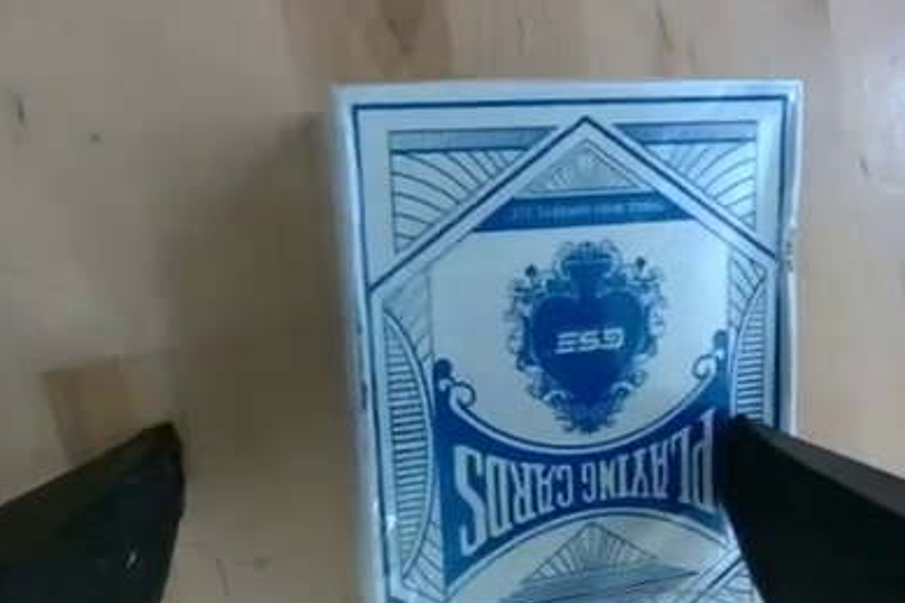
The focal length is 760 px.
Query: How far is the white-blue card pack at (566, 345) laterally from where the fingertips are?
Result: 0.9 centimetres right.
Query: Where is the white-blue card pack at (566, 345) vertically relative to where my hand is pointing, in the wrist camera image?
Result: 2.4 centimetres up.
